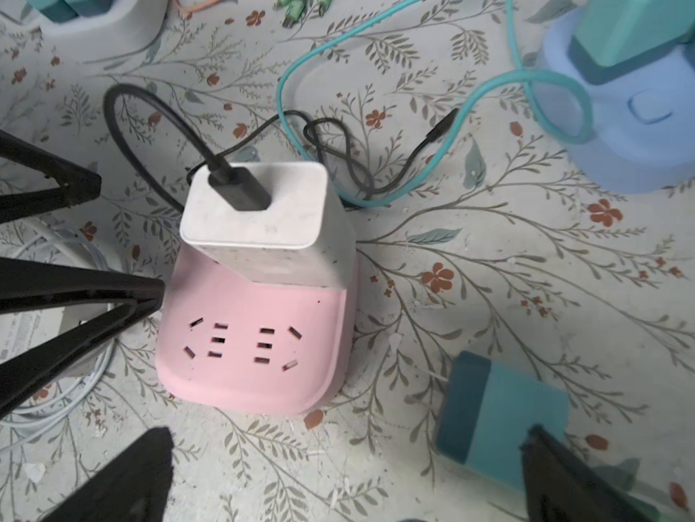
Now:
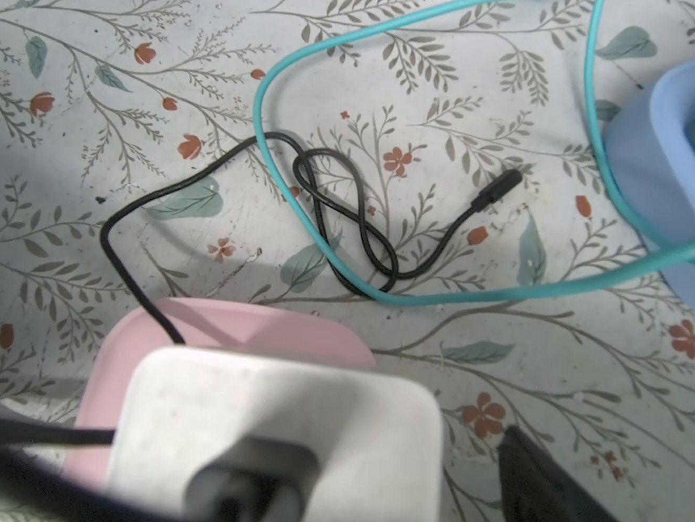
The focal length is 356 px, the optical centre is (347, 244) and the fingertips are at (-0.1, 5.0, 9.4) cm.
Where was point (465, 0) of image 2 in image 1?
out of view
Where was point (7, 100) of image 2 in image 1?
[135, 120]
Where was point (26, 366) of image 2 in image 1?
[146, 268]
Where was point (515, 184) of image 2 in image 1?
[455, 116]
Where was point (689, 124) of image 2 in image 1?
[569, 48]
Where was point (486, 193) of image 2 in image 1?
[436, 127]
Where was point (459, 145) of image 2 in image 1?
[420, 101]
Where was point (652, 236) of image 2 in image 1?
[561, 137]
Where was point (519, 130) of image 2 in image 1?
[465, 84]
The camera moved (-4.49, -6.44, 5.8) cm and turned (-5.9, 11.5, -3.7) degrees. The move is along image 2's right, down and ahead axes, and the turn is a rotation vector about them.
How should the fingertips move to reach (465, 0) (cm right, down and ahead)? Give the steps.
Match in image 1: out of view, so can't triangulate
Estimated depth ~ 16.5 cm
Right of the camera ~ 5.5 cm
Down from the camera ~ -10.6 cm
Offset = (right, down, depth) - fingertips = (5.5, -10.6, 16.5) - (-0.1, 5.0, 9.4) = (5.6, -15.6, 7.1) cm
Between the fingers? no
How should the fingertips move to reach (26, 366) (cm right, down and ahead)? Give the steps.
Match in image 1: (146, 268)
Lens distortion: small
With the camera's turn undone = (146, 268) rotated by (5.9, -11.5, 3.7) degrees = (38, 214)
Parallax in y = 214 - 366 = -152 px
Pixels from centre = 214 - 244 = -30 px
Depth = (focal length * move down - pixels from centre * move ahead) / parallax = (356 * (-6.44) - (-30) * 5.8) / (-152) = (-2292.64 - (-174)) / (-152) = -2118.64 / (-152) = 13.9 cm
Right of the camera ~ -12.6 cm
Down from the camera ~ 4.5 cm
Offset = (right, down, depth) - fingertips = (-12.6, 4.5, 13.9) - (-0.1, 5.0, 9.4) = (-12.5, -0.5, 4.5) cm
Between the fingers? no
